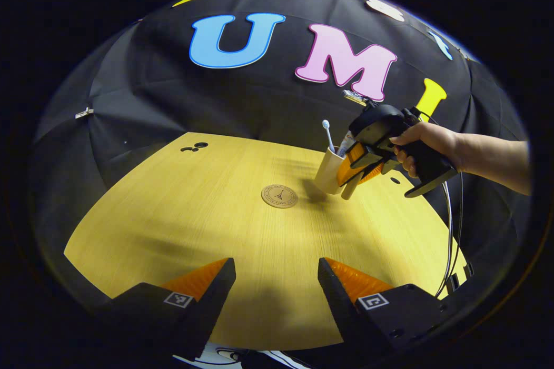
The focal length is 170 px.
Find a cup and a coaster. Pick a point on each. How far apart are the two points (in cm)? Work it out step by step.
Cup: pixel (329, 171), depth ≈ 34.2 cm
Coaster: pixel (279, 195), depth ≈ 41.4 cm
Difference across the image ≈ 12.3 cm
Depth difference = 41.4 - 34.2 = 7.2 cm
Total distance = sqrt(difference across the image^2 + depth difference^2) = sqrt(12.3^2 + 7.2^2) = 14.3 cm
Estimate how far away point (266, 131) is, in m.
0.635
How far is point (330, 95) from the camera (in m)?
0.505
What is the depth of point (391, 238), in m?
0.332
